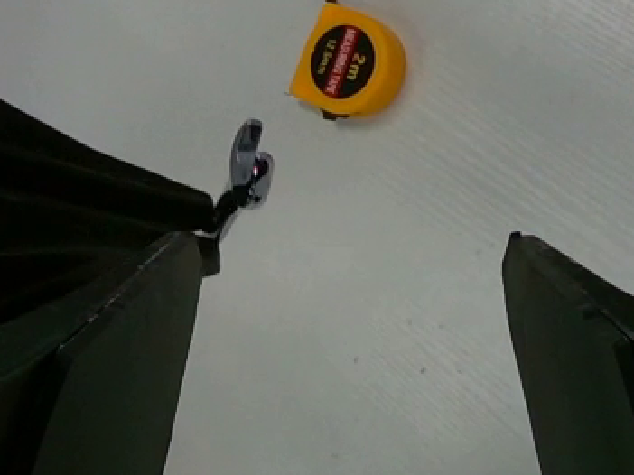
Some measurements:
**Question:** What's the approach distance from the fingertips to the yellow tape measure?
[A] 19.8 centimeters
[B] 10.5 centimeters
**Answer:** A

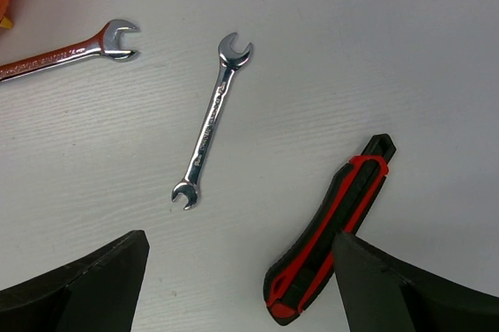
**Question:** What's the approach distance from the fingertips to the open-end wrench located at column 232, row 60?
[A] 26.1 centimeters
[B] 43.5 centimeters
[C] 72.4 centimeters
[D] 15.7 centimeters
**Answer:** D

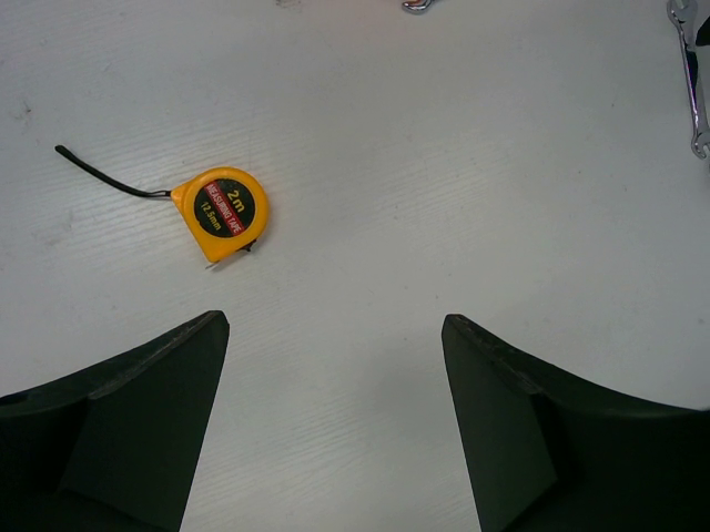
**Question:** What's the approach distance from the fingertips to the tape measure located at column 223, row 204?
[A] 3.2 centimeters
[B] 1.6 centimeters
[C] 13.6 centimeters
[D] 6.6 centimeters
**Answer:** C

